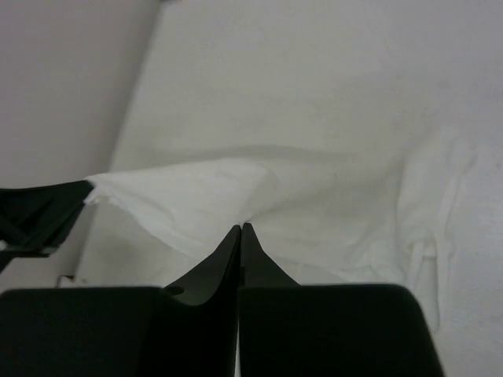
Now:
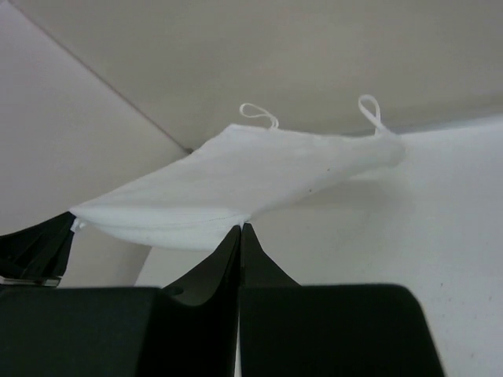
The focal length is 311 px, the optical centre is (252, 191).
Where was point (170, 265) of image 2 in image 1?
[152, 126]
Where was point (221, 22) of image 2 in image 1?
out of view
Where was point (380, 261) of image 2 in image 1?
[415, 59]
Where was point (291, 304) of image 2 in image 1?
on the gripper
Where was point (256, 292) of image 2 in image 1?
on the gripper
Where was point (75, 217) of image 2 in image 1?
moved
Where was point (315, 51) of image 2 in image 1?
out of view
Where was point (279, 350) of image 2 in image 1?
on the gripper
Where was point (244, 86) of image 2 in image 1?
out of view
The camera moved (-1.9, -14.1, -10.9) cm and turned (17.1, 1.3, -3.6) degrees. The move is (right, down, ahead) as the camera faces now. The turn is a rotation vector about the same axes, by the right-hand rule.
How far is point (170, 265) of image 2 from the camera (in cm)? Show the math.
In image 1: (152, 126)
Lens distortion: small
With the camera's turn undone = (152, 126) rotated by (-17.1, -1.3, 3.6) degrees = (148, 213)
Parallax in y = 213 − 265 = -52 px
Pixels from centre = 213 − 191 = 22 px
Depth = (focal length × move down − pixels from centre × move ahead) ÷ parallax = (311 × (-14.1) − 22 × (-10.9)) ÷ (-52) = (-4385.1 − (-239.8)) ÷ (-52) = -4145.3 ÷ (-52) = 79.7 cm
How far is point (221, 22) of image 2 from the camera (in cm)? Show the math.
In image 1: out of view, so can't triangulate
Estimated depth ≈ 47.6 cm
